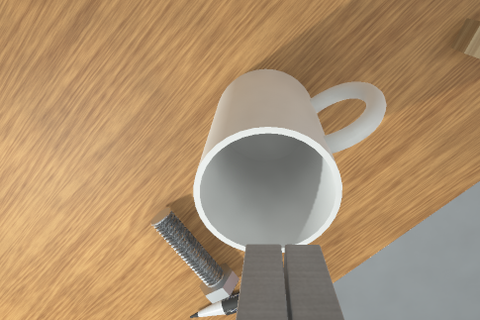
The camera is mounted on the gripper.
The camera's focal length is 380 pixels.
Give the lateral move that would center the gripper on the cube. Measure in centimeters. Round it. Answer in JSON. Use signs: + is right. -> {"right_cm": 13}
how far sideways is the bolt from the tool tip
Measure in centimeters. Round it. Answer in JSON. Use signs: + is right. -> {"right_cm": -6}
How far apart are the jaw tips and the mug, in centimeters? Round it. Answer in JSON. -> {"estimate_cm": 18}
